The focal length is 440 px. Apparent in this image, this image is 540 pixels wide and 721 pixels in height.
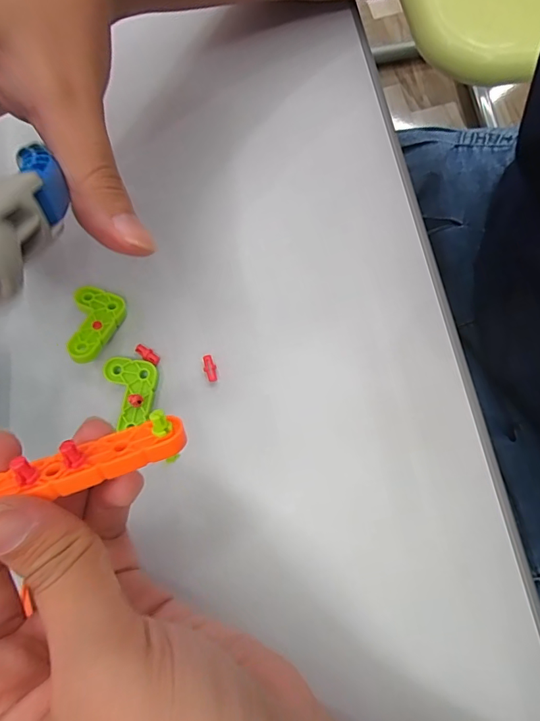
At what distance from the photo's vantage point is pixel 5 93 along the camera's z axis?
5.42 inches

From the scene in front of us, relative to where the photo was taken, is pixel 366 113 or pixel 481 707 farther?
pixel 366 113

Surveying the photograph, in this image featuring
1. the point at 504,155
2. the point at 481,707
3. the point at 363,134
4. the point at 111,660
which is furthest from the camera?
the point at 504,155

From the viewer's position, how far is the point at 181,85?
249mm

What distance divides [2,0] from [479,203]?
0.358 meters

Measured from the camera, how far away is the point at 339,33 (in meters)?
0.252

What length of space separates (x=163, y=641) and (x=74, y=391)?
0.432 ft

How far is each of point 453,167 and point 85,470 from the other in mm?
408

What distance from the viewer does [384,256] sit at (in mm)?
227

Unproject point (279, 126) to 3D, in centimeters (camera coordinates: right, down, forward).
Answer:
(0.5, -12.8, 24.3)

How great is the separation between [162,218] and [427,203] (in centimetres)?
25.6

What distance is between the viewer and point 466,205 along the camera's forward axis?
15.00 inches

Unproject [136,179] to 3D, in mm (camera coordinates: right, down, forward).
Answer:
(-72, -97, 238)

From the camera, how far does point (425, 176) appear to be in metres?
0.384

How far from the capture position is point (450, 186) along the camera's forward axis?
390 millimetres

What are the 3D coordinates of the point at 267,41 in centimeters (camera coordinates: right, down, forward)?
(-0.1, -18.3, 25.5)

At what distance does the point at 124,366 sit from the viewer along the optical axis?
208 mm

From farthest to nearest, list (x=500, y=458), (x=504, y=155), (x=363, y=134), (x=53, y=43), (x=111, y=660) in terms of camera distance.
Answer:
(x=504, y=155), (x=500, y=458), (x=363, y=134), (x=53, y=43), (x=111, y=660)

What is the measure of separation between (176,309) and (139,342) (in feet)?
0.080

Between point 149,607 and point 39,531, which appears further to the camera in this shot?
point 149,607

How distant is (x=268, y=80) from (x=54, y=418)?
21.2cm

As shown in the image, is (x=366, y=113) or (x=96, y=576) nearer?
(x=96, y=576)

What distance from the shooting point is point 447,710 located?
0.182 metres
